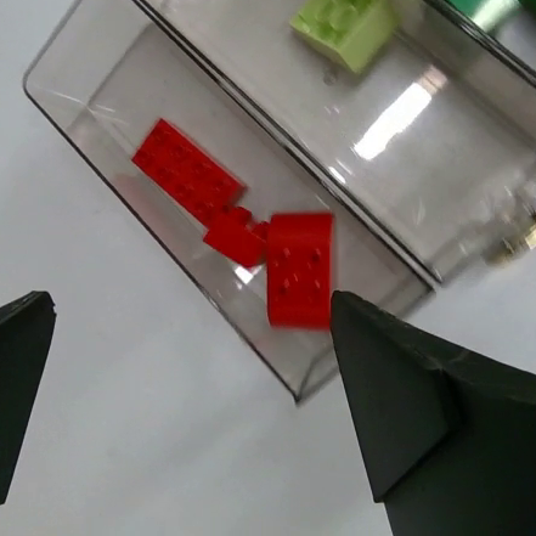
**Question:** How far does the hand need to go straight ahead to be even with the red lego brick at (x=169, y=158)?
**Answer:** 5.3in

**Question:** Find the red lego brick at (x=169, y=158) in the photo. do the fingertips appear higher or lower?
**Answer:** lower

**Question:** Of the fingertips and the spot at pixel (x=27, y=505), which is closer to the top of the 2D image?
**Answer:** the fingertips

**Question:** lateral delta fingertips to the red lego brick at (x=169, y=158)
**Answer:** left: 0.6in

